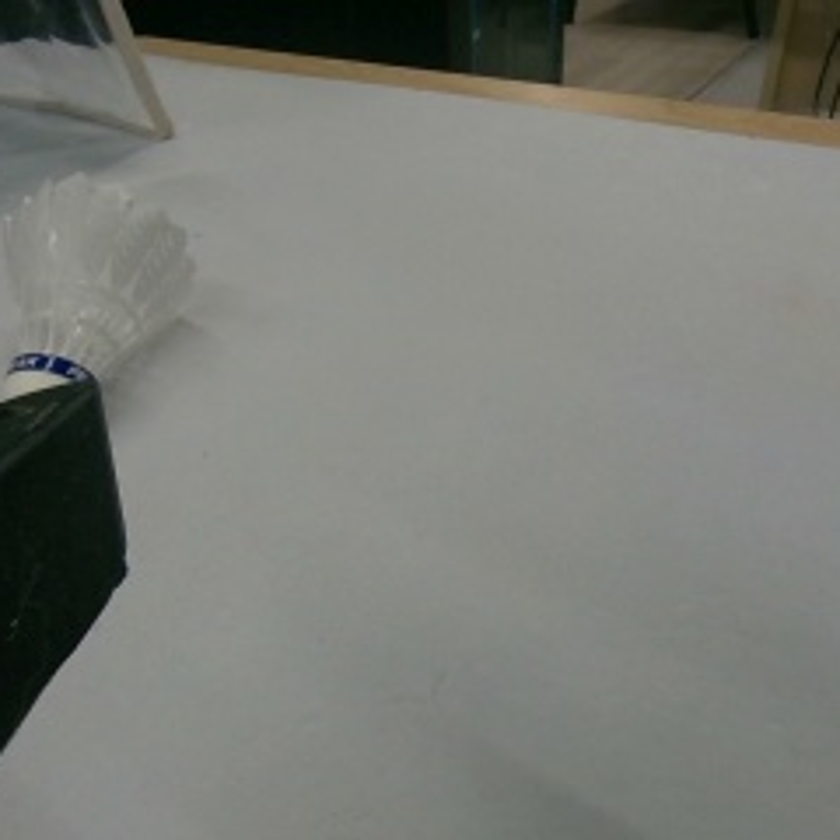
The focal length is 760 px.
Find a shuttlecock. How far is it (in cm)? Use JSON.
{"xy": [96, 285], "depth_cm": 23.9}
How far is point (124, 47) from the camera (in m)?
0.403
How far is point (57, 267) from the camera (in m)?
0.237
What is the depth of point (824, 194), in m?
0.329
